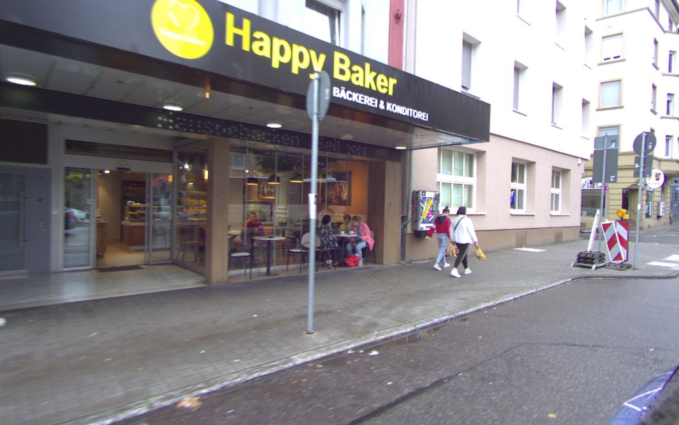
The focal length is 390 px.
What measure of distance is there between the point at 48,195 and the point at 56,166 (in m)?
0.58

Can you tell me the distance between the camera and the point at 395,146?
32.9ft

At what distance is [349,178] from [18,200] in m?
7.90

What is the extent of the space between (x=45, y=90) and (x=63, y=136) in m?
3.04

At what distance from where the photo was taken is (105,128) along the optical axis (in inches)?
326

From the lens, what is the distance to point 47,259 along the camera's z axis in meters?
7.69

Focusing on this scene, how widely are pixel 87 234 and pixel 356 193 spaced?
271 inches

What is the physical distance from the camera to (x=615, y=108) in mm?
28294

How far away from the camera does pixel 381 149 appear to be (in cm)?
990

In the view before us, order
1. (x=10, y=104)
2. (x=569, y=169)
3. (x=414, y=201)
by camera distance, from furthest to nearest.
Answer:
(x=569, y=169) → (x=414, y=201) → (x=10, y=104)

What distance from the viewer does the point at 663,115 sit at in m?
30.6

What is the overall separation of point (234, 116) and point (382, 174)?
14.6ft

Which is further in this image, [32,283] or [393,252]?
[393,252]

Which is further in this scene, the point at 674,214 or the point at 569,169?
the point at 674,214

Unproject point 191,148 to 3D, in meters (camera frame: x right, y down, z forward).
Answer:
(-3.66, -1.52, 9.52)

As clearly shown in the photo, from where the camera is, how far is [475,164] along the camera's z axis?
528 inches

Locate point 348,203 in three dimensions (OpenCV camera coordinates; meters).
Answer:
(0.24, -0.21, 10.12)

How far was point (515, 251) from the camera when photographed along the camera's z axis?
43.8 feet

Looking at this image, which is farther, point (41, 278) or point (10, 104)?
point (41, 278)

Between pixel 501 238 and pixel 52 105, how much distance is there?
1327 cm

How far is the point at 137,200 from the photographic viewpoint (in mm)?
13917

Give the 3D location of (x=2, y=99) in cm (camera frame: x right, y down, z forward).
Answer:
(-441, -142, 491)

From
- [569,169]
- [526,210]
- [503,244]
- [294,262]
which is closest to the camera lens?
[294,262]
